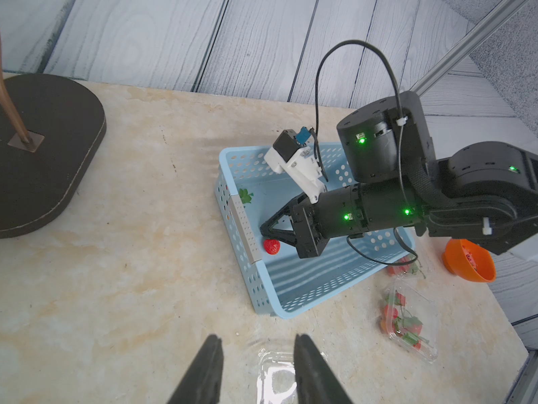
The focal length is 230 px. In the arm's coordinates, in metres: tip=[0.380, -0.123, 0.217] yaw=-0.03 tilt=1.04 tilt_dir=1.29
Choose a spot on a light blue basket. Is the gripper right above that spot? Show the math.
Light blue basket: pixel (290, 283)
Going straight down, the gripper lands at: (178, 343)
Offset right in the picture ~ 0.151 m
Offset up in the picture ~ 0.074 m
Picture right, in the arm's axes = (cos(yaw), sin(yaw)) = (cos(-0.03), sin(-0.03)) = (1.000, -0.030)
Picture up, in the arm's axes = (-sin(yaw), cos(yaw)) = (0.030, 1.000)
Move = offset right * picture right + offset up * picture up = 0.151 * (1.000, -0.030) + 0.074 * (0.030, 1.000) = (0.153, 0.069) m
New position = tip + move = (0.380, -0.123) + (0.153, 0.069) = (0.533, -0.054) m
Distance to move = sqrt(0.153**2 + 0.069**2) = 0.168 m
Lined up (within 0.02 m)? 0.168 >= 0.02, so no
